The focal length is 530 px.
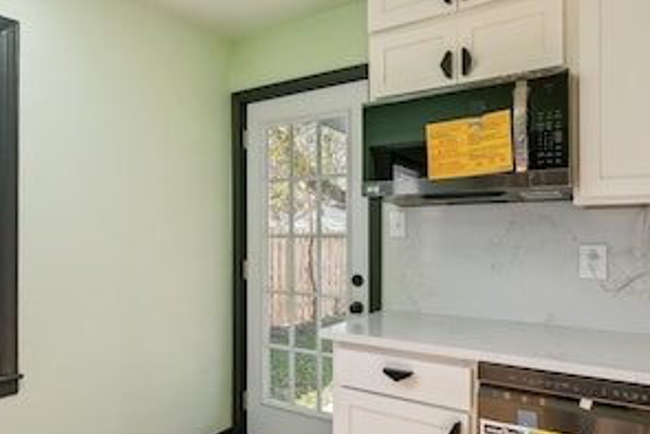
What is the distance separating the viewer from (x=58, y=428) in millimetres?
2162

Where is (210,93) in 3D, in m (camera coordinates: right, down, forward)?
(-0.69, -0.72, 3.02)

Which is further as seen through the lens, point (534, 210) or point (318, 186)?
point (318, 186)

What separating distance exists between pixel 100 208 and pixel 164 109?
659 mm

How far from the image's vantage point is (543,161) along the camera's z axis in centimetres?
187

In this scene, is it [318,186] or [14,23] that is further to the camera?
[318,186]

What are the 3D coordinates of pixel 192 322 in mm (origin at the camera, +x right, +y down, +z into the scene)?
(-760, 592, 2888)

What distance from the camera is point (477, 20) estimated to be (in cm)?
206

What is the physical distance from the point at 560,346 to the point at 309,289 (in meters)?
1.39

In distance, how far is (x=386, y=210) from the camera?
102 inches

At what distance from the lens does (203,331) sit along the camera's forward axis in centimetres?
296

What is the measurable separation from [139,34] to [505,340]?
217cm

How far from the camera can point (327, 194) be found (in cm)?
284

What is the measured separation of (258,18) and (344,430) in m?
2.13

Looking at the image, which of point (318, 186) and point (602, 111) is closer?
point (602, 111)

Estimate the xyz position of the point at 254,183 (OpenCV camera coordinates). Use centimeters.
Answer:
(-44, -20, 310)

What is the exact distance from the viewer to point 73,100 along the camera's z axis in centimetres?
226

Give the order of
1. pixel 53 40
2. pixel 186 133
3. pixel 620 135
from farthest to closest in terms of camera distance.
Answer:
pixel 186 133 → pixel 53 40 → pixel 620 135

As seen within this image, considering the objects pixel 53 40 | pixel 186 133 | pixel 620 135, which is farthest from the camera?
pixel 186 133

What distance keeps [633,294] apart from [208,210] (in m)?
2.07

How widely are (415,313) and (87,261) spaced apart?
152cm

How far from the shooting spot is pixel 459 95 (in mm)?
2007

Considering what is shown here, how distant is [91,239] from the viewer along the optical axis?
234 centimetres
